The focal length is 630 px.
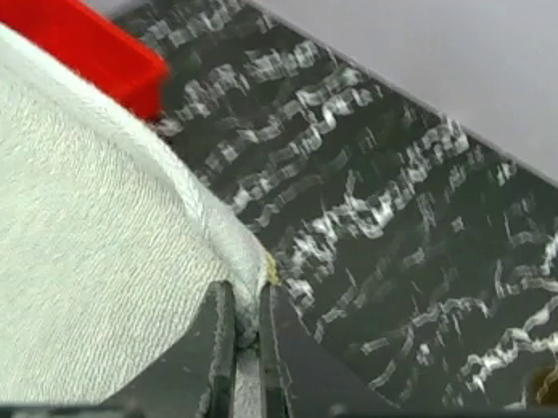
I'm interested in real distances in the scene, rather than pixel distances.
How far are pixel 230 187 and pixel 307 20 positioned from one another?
0.31 m

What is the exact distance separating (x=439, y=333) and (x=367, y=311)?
7.4 cm

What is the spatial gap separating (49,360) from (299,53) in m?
0.77

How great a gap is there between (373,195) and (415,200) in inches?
1.89

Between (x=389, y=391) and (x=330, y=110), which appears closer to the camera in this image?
(x=389, y=391)

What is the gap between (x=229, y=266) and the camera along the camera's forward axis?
5.87 inches

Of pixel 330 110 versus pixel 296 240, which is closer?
pixel 296 240

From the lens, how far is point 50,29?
2.930ft

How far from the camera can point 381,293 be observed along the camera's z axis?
2.143ft

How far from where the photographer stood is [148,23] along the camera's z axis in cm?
92.6

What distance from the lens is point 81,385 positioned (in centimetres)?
16.7

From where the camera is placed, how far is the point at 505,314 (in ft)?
2.10

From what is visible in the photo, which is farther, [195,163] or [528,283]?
[195,163]

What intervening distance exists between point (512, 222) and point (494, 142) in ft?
0.40

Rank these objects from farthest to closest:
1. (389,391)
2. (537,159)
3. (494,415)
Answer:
(537,159) → (389,391) → (494,415)

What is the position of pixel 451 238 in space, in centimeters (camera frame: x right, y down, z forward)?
(18.8, 3.3, 69.7)

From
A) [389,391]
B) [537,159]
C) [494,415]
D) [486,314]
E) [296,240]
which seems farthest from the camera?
[537,159]

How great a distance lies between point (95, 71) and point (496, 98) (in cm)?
51.5

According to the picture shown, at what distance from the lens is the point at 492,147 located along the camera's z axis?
0.78 metres

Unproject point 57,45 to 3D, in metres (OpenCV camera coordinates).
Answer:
(-0.315, -0.232, 0.883)

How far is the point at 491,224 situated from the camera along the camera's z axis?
711 mm

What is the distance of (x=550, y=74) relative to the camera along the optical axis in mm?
678

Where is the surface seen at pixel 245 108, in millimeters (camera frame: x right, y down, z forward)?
(-44, -130, 817)
